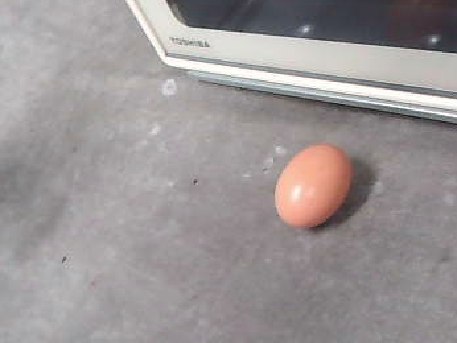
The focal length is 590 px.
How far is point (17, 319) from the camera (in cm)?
46.3
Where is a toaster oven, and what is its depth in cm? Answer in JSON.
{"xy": [456, 27], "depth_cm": 31.2}
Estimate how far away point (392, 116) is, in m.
0.411
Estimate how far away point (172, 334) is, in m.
0.394
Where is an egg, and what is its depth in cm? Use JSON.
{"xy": [313, 185], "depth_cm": 36.6}
